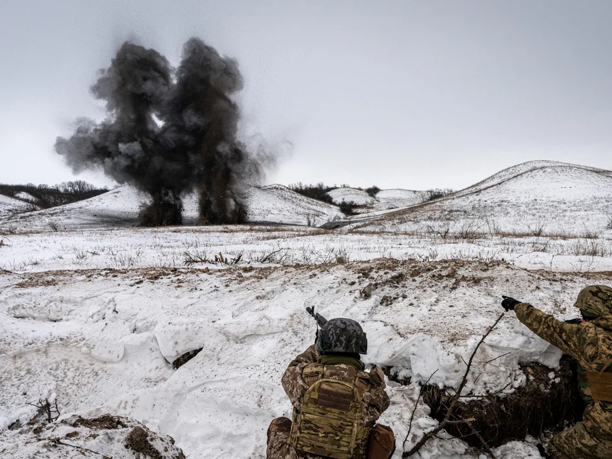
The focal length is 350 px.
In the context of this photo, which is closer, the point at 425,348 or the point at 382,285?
the point at 425,348

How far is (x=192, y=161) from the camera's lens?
3259cm

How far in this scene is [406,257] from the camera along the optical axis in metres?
9.19

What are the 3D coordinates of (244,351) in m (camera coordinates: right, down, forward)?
(-0.77, 1.55, 4.46)

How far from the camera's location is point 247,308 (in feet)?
17.4

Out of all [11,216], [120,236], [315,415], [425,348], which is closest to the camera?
[315,415]

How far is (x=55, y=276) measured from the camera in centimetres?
758

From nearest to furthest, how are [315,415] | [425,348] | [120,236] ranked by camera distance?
[315,415], [425,348], [120,236]

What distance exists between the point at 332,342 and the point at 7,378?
4.87 meters

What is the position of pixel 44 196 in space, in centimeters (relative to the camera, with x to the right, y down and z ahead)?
(-4677, -593, 6531)

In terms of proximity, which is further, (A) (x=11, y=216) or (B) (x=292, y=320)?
(A) (x=11, y=216)

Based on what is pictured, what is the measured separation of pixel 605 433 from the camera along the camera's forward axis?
2.45 meters

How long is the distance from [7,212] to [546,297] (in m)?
59.9

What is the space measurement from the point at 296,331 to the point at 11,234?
2114 centimetres

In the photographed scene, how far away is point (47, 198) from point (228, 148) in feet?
160

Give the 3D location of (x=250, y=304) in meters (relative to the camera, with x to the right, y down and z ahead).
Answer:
(-0.84, 1.15, 5.37)

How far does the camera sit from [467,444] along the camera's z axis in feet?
9.93

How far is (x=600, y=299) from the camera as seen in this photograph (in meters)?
2.62

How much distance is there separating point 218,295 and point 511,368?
4281mm

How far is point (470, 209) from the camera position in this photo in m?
33.7

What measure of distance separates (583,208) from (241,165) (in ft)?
98.7

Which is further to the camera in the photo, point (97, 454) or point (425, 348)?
point (425, 348)

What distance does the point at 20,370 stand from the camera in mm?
4879
